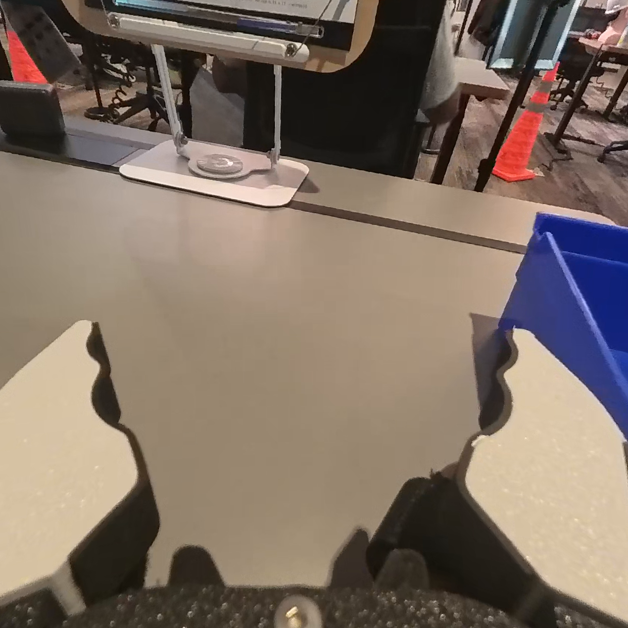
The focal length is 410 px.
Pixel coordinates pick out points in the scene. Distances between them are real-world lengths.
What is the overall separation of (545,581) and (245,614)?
42mm

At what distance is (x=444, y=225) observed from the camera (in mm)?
531

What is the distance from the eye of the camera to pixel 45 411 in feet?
0.267

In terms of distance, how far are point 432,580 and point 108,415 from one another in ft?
0.591

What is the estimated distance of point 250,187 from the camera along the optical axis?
538 millimetres

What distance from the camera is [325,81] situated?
1049mm

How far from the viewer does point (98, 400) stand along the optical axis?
0.087 meters

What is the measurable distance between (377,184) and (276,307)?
342 millimetres

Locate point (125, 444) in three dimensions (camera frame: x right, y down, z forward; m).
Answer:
(-0.036, 0.025, 0.074)

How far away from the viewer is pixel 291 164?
24.39 inches

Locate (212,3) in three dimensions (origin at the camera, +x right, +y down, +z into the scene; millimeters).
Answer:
(-104, -312, 434)

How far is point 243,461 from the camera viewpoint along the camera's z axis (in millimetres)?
235

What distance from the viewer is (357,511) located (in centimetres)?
22.0

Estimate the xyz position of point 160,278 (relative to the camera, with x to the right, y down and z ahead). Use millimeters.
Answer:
(-139, -30, 365)

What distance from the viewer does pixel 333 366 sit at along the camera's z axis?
1.006 ft

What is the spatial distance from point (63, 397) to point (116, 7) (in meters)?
0.520
